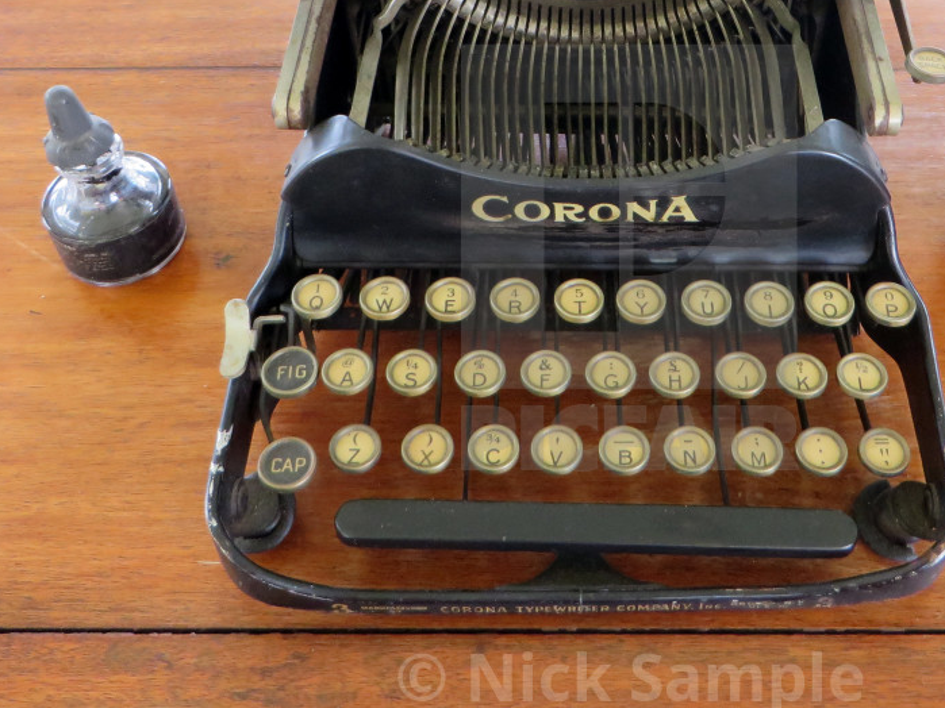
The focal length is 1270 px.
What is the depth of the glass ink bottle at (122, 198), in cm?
40.2
